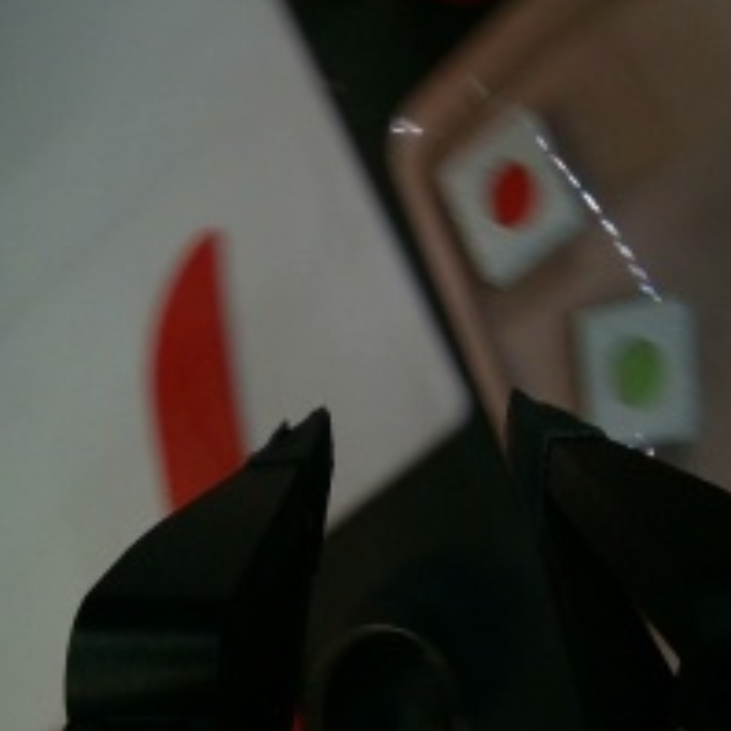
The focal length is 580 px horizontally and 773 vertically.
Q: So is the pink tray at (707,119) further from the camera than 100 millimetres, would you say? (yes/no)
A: Yes.
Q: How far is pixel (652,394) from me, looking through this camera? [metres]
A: It's roughly 0.204 metres from the lens.
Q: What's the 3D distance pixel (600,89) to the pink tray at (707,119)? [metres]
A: Around 0.039 metres.
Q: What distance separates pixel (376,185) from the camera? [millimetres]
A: Somewhere near 224 millimetres.
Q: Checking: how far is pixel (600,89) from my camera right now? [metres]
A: Roughly 0.209 metres from the viewpoint.
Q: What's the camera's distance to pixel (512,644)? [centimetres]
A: It's about 21.9 centimetres away.
